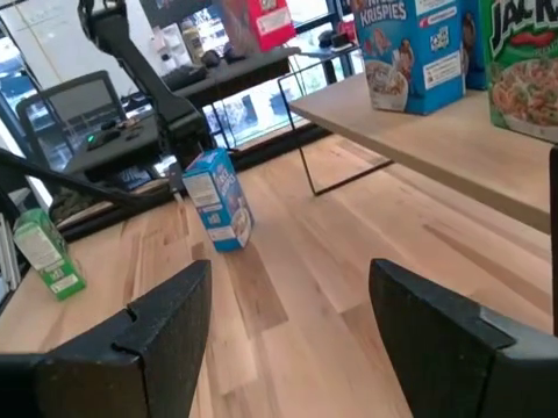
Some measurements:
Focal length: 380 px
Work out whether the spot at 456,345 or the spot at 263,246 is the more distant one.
the spot at 263,246
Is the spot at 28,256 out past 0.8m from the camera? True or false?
false
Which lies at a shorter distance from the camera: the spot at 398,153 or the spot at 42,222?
the spot at 398,153
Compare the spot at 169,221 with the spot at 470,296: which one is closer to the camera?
the spot at 470,296
